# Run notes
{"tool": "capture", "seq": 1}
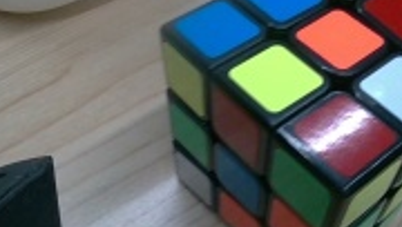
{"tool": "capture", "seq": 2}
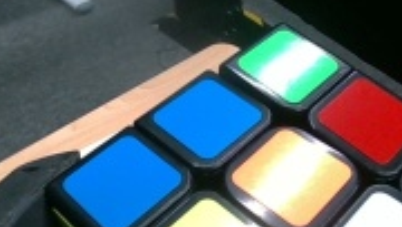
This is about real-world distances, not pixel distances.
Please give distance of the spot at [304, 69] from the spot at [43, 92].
approx. 144.2 cm
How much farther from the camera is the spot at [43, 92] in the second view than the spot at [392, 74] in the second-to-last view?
135.1 cm
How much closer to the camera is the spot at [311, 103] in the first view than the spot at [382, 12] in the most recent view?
123.9 cm
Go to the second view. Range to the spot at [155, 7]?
approx. 184.1 cm
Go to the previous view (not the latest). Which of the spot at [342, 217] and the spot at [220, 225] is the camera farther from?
the spot at [220, 225]
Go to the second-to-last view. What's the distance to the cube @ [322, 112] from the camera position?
approx. 9.4 cm
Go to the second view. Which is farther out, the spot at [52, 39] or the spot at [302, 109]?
the spot at [52, 39]
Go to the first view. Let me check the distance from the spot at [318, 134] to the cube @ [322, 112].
approx. 0.6 cm
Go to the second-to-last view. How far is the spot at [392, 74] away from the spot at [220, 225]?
approx. 6.8 cm
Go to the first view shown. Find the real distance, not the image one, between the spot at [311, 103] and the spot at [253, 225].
approx. 4.3 cm
